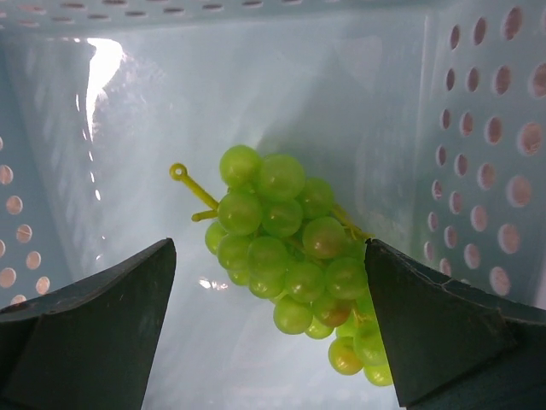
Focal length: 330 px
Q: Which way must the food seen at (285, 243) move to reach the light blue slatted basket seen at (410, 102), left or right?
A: right
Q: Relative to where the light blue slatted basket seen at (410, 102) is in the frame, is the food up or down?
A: down
